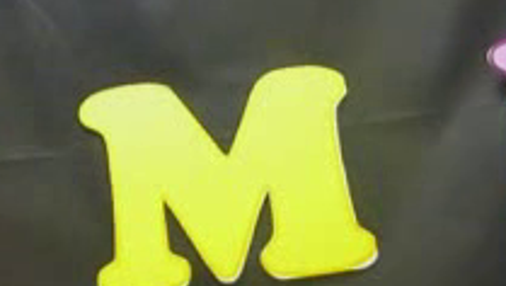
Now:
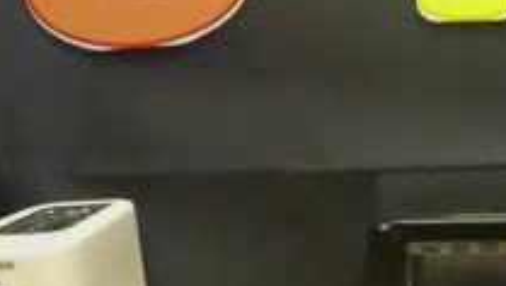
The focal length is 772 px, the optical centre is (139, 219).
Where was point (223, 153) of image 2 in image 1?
out of view
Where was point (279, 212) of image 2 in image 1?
out of view
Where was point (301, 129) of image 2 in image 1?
out of view
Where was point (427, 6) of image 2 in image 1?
out of view
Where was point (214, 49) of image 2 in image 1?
out of view
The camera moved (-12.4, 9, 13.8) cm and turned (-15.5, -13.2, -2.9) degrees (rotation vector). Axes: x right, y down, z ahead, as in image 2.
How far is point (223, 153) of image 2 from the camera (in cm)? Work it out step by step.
Same point in image 1: out of view, so can't triangulate
Estimated depth ≈ 78.0 cm
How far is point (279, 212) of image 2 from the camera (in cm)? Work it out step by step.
Same point in image 1: out of view, so can't triangulate
Estimated depth ≈ 77.1 cm
